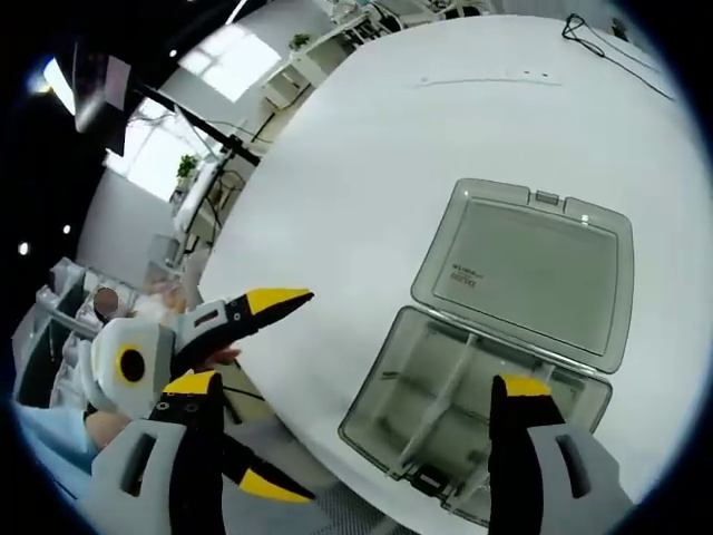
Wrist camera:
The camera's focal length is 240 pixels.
Of the surface at (x=379, y=247) and the surface at (x=277, y=125), the camera is closer to the surface at (x=379, y=247).
Relative to the camera, the surface at (x=296, y=418) sits at a depth of 9.1 inches.
From the viewpoint of this photo, the surface at (x=303, y=222) is 13.7 inches away.
Of the surface at (x=284, y=136) and the surface at (x=281, y=326), the more remote from the camera is the surface at (x=284, y=136).
The image puts the surface at (x=286, y=348) at a depth of 10.9 inches.
The distance of the surface at (x=277, y=125) from the surface at (x=286, y=348) is about 165.7 inches.
